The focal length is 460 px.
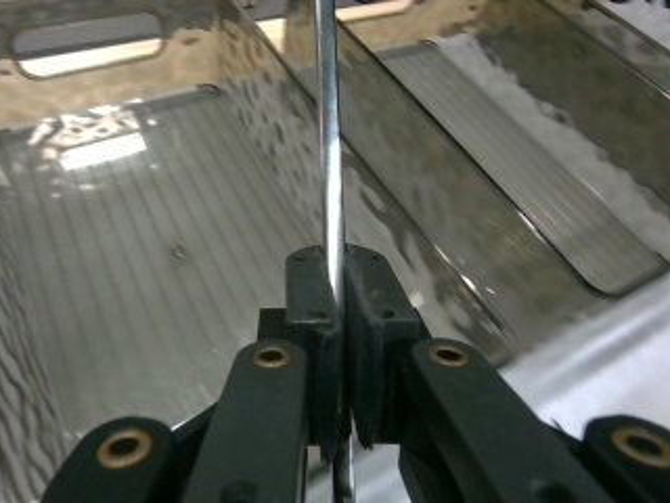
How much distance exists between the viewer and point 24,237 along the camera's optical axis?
222 millimetres

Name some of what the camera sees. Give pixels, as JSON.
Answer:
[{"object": "chopstick", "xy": [329, 158]}]

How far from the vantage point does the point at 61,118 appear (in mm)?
273

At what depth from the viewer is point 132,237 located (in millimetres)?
235

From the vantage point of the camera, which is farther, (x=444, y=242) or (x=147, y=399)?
(x=444, y=242)

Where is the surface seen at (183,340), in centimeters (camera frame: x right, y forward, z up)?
(-7.2, 20.9, -4.2)

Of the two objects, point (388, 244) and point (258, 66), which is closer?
point (388, 244)

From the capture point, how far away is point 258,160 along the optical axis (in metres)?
0.28

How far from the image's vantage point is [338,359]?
0.08m

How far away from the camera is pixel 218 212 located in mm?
255

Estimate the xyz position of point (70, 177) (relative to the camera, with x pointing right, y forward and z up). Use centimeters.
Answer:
(-15.3, 24.9, 4.3)

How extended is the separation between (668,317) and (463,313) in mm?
181

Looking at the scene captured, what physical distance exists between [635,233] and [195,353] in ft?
0.94

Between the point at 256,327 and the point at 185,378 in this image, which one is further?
the point at 256,327

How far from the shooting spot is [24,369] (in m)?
0.16

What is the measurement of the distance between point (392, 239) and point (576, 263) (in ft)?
0.51

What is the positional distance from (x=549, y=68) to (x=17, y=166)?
1.136 ft

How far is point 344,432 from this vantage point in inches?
3.37
